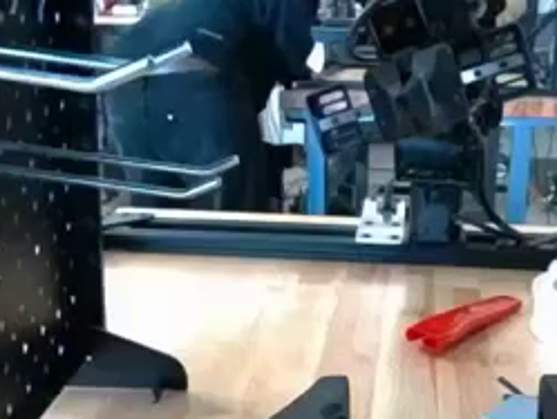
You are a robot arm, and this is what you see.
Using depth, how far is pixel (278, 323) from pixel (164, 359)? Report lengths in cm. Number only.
14.0
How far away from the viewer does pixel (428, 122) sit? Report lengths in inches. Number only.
21.8
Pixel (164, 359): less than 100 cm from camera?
yes
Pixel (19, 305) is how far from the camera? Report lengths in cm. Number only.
41.5
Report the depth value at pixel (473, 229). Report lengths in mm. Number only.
774
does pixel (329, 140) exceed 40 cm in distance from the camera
yes
